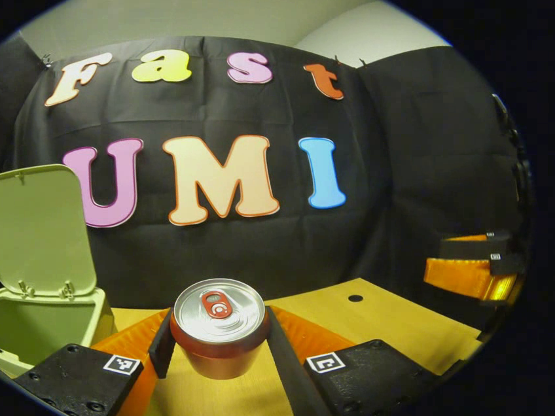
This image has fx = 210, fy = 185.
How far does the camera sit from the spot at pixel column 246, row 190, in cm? 64.0
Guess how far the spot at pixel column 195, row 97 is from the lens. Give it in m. 0.581
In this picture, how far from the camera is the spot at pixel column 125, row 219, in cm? 49.1
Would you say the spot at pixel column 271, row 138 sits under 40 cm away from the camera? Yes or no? No.
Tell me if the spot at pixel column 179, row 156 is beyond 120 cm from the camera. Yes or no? No.
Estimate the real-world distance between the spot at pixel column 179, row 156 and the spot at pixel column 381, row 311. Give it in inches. 32.0
